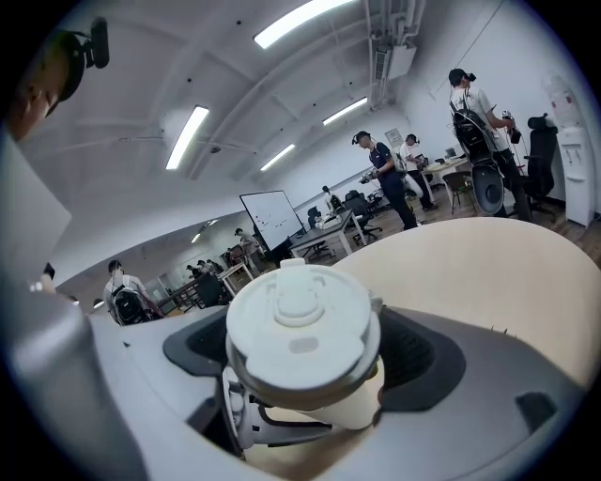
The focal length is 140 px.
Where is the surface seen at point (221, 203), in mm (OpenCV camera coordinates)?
(-2325, -965, 3584)

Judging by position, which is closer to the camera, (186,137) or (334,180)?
(186,137)

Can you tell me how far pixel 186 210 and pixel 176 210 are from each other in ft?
0.809

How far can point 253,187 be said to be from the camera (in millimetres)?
4861

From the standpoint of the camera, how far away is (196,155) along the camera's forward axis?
2496 millimetres

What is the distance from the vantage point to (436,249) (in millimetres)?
397

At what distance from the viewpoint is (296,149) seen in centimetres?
418.7

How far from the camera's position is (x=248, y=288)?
0.262ft

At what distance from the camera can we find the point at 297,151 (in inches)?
167.33

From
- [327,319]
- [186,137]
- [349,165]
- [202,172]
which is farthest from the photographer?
[349,165]

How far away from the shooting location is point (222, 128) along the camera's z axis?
2.186m

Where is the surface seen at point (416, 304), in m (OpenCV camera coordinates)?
(0.277, 0.166, 0.278)

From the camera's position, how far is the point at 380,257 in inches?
22.74

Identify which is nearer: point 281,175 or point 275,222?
point 275,222

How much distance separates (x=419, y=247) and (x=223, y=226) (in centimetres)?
544.3

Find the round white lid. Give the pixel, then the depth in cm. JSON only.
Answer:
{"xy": [302, 325], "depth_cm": 5.9}

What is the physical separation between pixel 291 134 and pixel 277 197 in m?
2.422

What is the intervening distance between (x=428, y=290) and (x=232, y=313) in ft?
1.433
